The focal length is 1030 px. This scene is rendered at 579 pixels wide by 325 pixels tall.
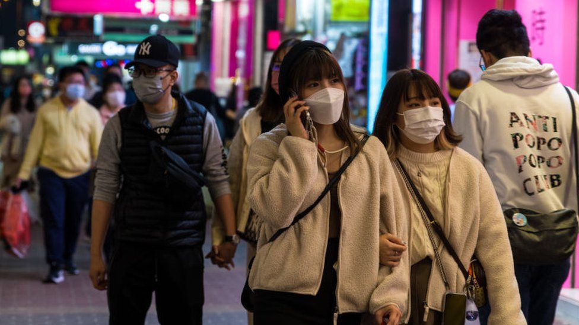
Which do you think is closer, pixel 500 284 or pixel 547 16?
pixel 500 284

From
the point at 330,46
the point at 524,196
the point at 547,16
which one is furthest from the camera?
the point at 330,46

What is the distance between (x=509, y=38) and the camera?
5.30 metres

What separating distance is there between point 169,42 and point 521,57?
187 centimetres

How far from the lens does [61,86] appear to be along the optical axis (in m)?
10.4

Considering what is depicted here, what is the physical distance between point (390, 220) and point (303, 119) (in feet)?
1.72

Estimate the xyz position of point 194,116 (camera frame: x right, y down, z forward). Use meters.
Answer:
(-0.51, -0.25, 5.55)

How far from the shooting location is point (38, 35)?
50.6m

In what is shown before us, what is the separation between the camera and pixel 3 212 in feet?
34.0

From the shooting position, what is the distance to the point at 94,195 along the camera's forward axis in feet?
18.2

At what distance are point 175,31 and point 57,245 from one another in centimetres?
1249

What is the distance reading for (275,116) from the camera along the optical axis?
5855mm

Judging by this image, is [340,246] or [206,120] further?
[206,120]

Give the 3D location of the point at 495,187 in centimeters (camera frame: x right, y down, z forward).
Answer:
(104, 13, 518)

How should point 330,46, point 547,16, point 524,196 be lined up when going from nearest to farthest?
point 524,196
point 547,16
point 330,46

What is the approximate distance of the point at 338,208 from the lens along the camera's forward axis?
4008 millimetres

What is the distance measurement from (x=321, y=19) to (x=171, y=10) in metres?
6.83

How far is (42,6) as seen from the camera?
21.4 m

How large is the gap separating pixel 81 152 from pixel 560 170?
20.3ft

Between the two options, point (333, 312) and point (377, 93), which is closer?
point (333, 312)

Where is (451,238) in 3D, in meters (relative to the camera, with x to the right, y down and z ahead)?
(0.67, 0.32, 4.25)

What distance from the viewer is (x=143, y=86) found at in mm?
5410

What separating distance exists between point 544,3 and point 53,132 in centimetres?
489
